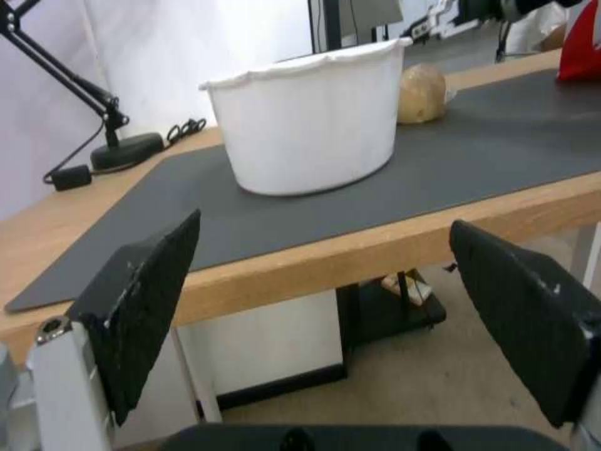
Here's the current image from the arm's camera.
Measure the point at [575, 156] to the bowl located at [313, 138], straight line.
approx. 9.3 inches
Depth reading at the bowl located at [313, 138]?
approx. 11.0 inches
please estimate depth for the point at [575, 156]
approx. 10.7 inches
